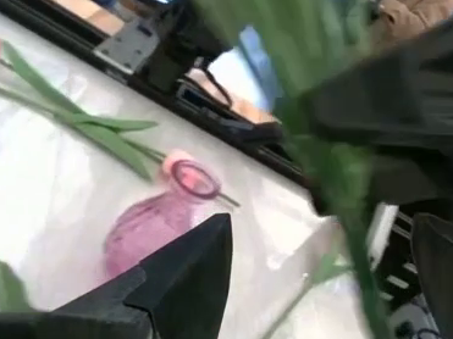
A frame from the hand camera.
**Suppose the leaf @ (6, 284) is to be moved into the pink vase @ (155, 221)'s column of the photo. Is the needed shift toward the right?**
yes

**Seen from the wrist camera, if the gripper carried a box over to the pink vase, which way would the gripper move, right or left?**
left

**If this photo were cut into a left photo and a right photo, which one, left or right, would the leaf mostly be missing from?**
right

